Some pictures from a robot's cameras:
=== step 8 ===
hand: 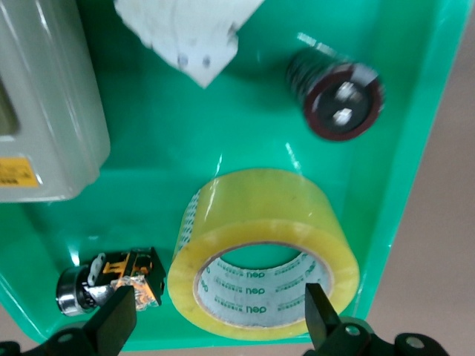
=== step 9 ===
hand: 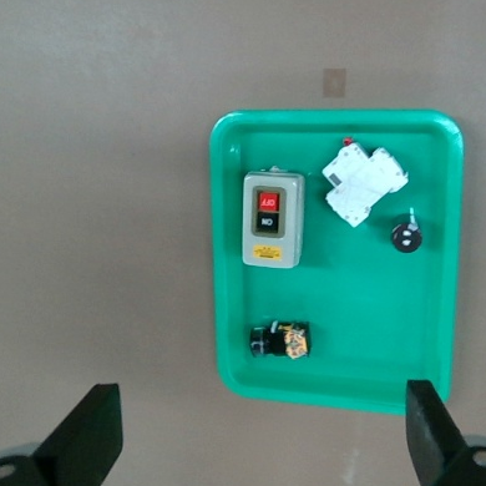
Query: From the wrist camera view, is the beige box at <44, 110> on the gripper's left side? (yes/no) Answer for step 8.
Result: yes
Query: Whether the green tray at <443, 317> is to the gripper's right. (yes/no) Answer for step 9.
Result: yes
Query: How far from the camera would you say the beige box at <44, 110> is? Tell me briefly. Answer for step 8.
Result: The beige box at <44, 110> sits about 10.8cm away.
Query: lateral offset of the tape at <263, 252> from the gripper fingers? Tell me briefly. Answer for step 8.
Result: 2.8cm to the right.
